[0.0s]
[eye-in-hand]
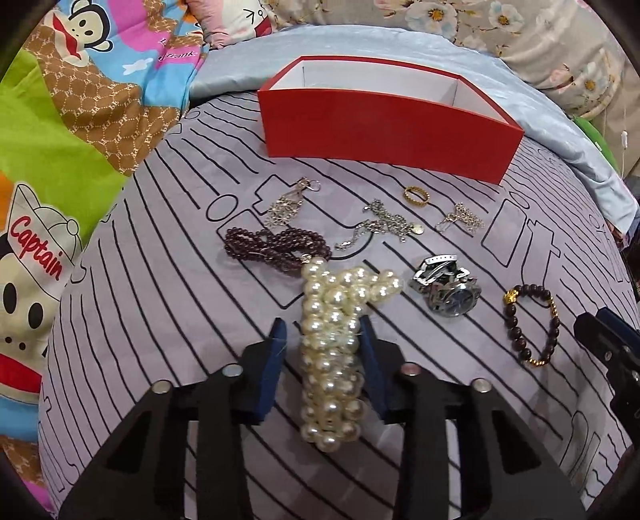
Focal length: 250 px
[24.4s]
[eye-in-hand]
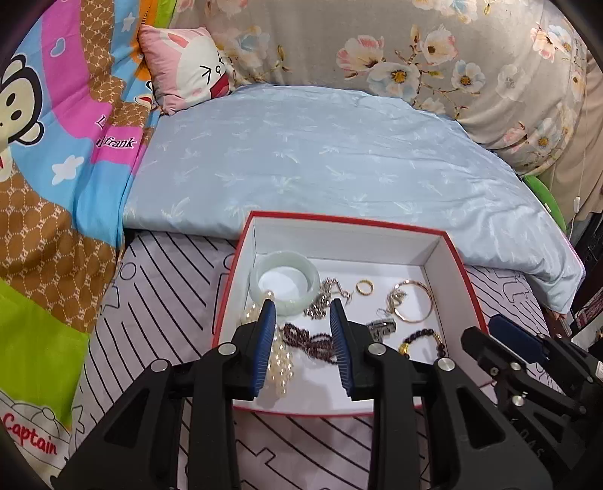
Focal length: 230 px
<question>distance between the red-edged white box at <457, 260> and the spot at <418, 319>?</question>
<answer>8.0 cm</answer>
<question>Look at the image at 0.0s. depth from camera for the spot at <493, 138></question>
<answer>15.1 cm</answer>
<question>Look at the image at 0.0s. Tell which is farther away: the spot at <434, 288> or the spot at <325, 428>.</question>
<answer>The spot at <434, 288></answer>
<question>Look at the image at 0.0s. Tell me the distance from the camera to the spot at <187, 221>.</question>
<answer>16.5 cm</answer>
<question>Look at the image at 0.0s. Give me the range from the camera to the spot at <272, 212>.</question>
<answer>16.8 cm</answer>
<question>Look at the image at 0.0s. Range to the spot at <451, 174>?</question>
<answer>19.3 cm</answer>
